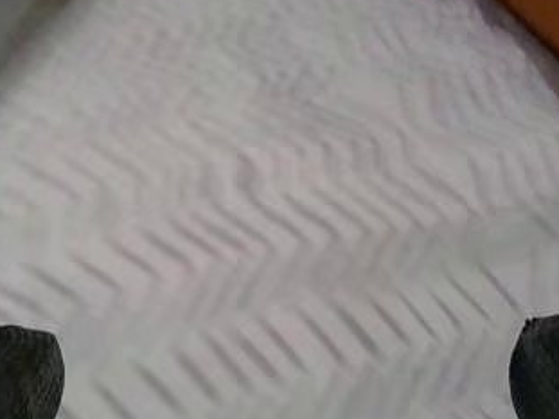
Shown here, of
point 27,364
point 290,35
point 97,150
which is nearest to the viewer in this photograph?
point 27,364

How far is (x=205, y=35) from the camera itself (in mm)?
504

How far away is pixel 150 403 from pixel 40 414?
228mm

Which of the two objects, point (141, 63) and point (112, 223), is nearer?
point (112, 223)

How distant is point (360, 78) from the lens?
47.9 cm

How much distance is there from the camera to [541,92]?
0.480 m

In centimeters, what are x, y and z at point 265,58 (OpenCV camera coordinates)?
(-1.0, -9.7, 48.9)

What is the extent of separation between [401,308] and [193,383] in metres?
0.110

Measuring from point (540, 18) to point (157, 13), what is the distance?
0.838ft

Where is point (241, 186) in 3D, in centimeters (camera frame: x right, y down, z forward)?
(-2.1, -1.2, 40.4)

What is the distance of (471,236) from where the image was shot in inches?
15.51

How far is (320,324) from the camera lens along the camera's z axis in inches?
13.68

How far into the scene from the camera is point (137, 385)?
31.6 centimetres

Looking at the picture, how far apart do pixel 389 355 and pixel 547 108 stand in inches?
8.52

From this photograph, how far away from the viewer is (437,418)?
327 mm

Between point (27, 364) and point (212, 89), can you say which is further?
point (212, 89)

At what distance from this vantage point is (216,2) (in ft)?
1.748

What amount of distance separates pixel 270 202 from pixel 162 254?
0.222 ft

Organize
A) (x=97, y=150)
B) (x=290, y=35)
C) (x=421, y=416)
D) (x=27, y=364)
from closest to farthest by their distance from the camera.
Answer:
(x=27, y=364) → (x=421, y=416) → (x=97, y=150) → (x=290, y=35)

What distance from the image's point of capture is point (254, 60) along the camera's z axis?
487mm

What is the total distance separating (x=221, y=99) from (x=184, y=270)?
0.136m

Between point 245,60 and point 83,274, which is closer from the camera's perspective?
point 83,274

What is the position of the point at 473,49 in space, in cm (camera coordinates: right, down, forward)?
(12.9, -10.6, 50.7)
